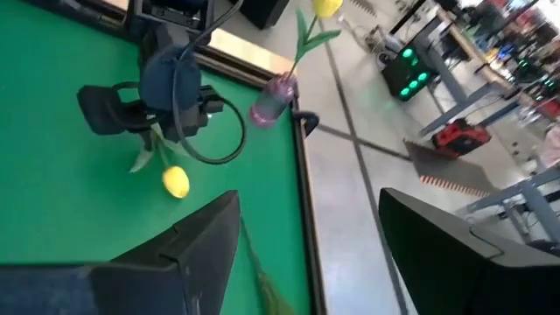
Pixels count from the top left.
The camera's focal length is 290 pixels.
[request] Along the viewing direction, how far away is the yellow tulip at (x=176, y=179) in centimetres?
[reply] 43.1
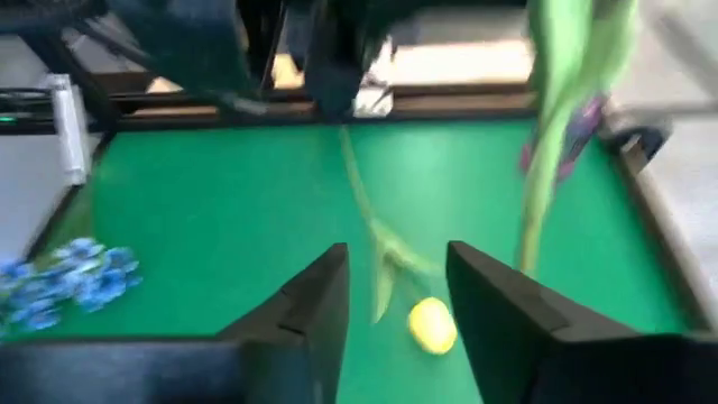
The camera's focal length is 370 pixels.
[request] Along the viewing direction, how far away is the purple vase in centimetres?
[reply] 38.9
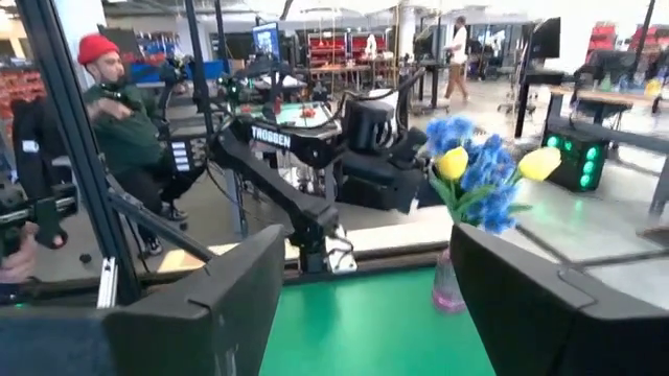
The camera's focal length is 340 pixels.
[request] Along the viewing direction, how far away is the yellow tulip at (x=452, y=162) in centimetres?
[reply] 44.7
